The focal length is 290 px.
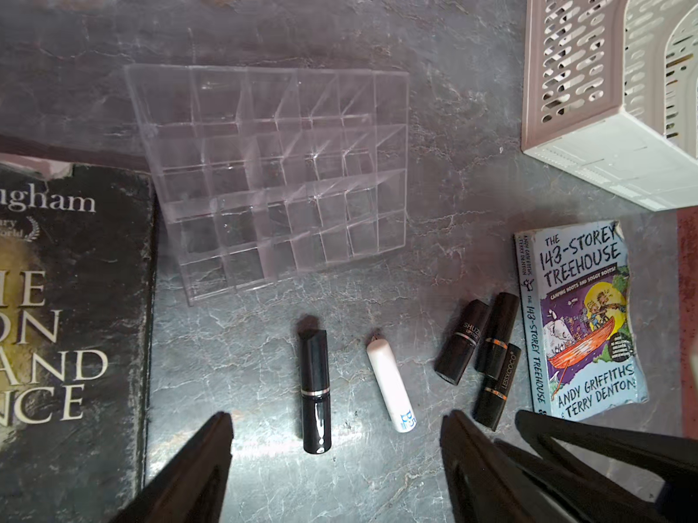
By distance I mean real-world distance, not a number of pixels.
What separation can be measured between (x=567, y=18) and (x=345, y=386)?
40.9cm

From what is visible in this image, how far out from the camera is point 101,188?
14.8 centimetres

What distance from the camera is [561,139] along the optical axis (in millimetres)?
308

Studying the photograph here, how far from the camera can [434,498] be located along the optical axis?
0.267 meters

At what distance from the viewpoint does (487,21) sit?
32.3 cm

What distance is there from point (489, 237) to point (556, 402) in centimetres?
17.6

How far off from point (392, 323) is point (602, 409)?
278 mm

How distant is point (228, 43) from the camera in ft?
0.653

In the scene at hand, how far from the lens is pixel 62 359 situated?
0.453 ft

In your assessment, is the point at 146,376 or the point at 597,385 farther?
the point at 597,385

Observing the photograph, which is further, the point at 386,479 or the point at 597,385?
the point at 597,385

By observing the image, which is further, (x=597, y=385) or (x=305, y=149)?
(x=597, y=385)

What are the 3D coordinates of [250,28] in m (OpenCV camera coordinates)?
(-0.071, -0.156, 0.206)

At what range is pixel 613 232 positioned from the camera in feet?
1.128

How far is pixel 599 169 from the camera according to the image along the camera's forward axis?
0.365m

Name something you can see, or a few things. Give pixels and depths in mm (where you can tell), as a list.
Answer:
- white lipstick (389, 384): 233 mm
- clear organizer (275, 177)
- treehouse paperback (579, 317): 332 mm

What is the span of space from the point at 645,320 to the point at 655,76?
328mm

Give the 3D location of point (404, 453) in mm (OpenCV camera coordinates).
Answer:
(47, 154, 255)
